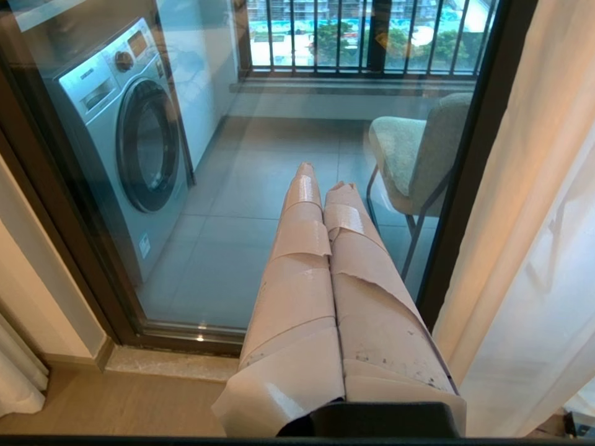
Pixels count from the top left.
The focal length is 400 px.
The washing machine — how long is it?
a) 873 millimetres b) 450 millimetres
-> b
